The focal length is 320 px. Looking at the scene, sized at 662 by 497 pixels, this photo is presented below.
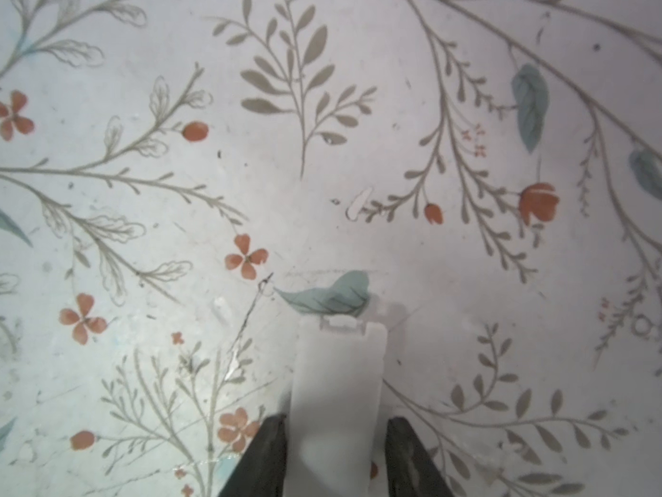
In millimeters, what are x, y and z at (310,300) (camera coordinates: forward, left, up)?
(97, 6, -15)

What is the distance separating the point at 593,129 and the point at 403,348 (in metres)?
0.08

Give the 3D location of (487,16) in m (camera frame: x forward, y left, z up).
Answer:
(0.093, -0.046, 0.063)

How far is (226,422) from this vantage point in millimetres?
99

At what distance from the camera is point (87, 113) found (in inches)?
3.91

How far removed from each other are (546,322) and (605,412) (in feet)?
0.10

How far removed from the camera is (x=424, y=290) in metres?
0.10

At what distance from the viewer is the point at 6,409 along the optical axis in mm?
102

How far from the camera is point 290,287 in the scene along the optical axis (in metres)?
0.10

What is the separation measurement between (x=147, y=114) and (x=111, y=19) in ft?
0.10

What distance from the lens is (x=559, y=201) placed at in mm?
93

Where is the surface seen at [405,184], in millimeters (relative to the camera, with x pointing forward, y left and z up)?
(95, -22, 18)

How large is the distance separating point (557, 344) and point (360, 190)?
0.07m

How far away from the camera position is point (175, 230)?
0.10 m

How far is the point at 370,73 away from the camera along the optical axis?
0.311ft

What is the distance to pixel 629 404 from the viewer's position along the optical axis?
9.3 centimetres

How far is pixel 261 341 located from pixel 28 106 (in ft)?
0.32

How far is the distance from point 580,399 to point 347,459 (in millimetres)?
71
